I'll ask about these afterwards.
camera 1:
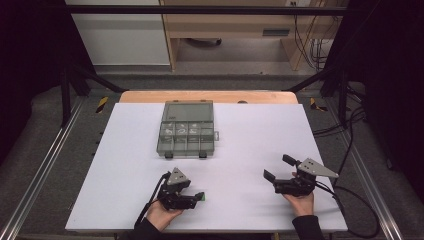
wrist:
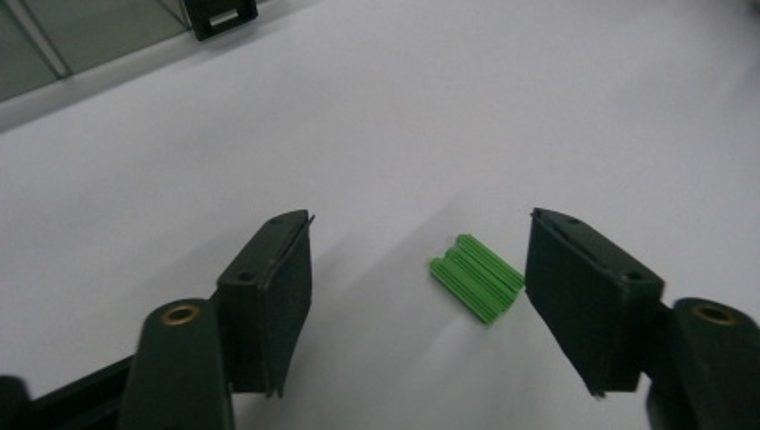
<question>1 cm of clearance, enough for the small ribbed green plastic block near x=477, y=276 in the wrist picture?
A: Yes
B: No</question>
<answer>B</answer>
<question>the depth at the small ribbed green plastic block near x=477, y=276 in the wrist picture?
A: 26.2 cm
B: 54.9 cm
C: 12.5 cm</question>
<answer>C</answer>
